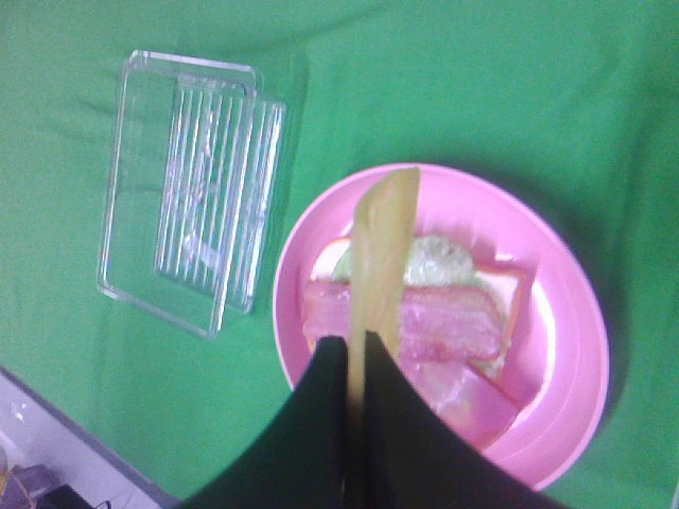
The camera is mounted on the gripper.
the surface at (x=637, y=314) distance from the surface at (x=2, y=431) (inches) = 49.7
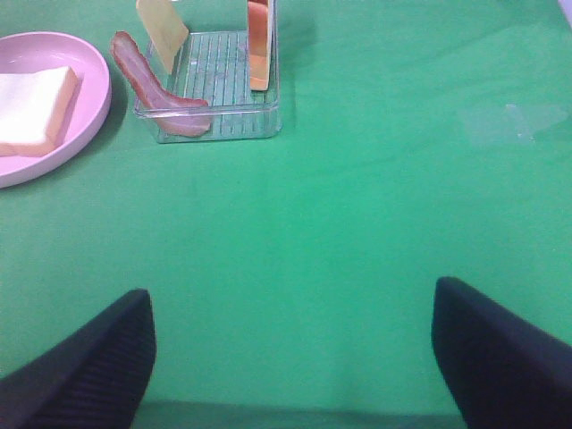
the surface at (x=27, y=334) distance from the surface at (x=78, y=376) (inches) = 12.1
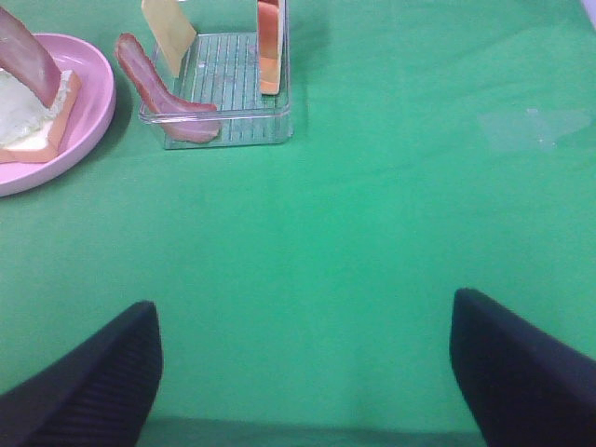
the surface at (x=593, y=298) distance from the surface at (x=347, y=416) (inches) = 7.7
